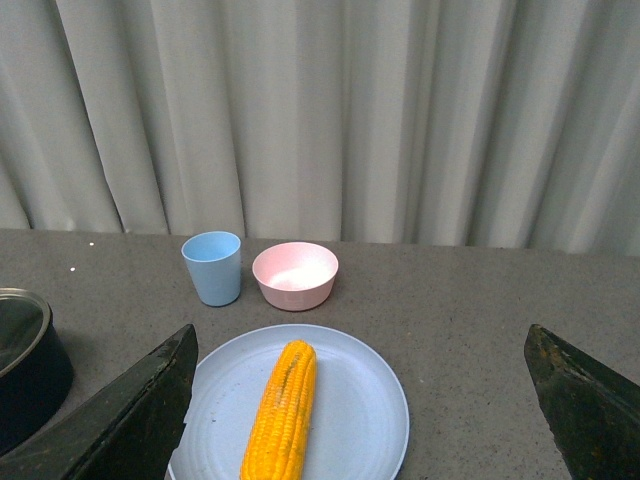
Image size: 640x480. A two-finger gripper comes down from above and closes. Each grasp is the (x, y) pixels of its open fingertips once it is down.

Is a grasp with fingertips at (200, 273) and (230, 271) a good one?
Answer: No

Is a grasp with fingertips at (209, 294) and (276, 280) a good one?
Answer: No

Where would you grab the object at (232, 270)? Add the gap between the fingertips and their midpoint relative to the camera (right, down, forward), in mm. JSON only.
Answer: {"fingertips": [[184, 282], [248, 267]], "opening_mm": 86, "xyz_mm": [-138, 40, 533]}

